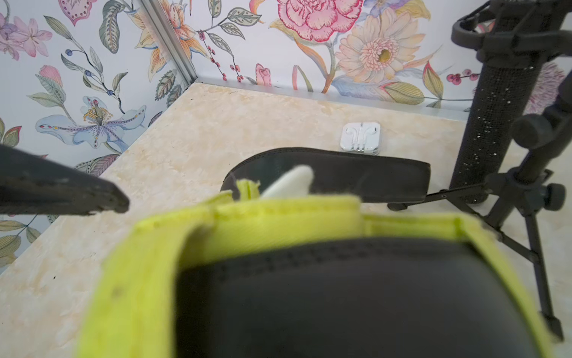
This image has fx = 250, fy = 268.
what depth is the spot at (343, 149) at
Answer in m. Approx. 0.404 m.
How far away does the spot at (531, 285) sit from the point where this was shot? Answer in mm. Approx. 258 mm.
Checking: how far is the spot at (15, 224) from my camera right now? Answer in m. Approx. 0.508 m.
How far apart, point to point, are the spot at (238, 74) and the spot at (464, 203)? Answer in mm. Approx. 545 mm.
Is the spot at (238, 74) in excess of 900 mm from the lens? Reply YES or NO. NO.
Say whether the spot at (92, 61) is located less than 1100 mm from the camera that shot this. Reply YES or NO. YES.
